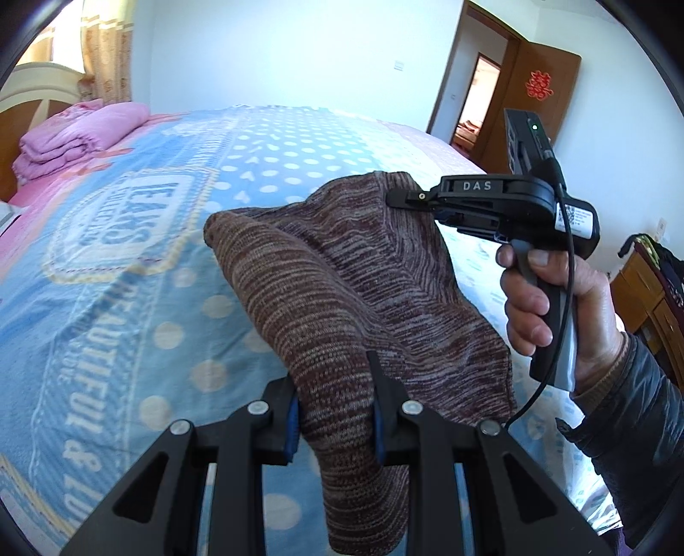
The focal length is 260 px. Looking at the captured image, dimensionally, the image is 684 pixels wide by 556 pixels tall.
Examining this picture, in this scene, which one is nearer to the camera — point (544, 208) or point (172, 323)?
point (544, 208)

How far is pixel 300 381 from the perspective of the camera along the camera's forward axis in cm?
9.4

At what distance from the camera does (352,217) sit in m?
0.21

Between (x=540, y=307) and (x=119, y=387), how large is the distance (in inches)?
12.46

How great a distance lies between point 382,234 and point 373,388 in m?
0.14

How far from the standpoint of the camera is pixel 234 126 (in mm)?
654

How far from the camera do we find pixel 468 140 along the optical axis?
142.38 inches

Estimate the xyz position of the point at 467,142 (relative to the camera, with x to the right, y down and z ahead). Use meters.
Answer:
(2.357, -2.625, 3.630)

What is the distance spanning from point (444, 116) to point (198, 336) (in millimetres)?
4420

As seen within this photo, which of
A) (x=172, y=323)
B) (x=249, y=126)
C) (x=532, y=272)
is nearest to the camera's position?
(x=532, y=272)

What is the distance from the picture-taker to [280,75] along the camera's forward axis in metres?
1.45

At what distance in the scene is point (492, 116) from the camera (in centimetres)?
191.6

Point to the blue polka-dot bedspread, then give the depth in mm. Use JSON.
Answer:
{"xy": [128, 300], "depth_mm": 206}

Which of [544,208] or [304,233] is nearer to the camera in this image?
[544,208]

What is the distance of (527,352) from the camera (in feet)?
0.46

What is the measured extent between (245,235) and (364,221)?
10.1 centimetres

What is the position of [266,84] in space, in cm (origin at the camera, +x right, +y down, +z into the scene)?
(-51.7, -158.2, 148.2)

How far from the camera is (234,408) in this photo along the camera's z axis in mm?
169

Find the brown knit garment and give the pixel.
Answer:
[342, 282]
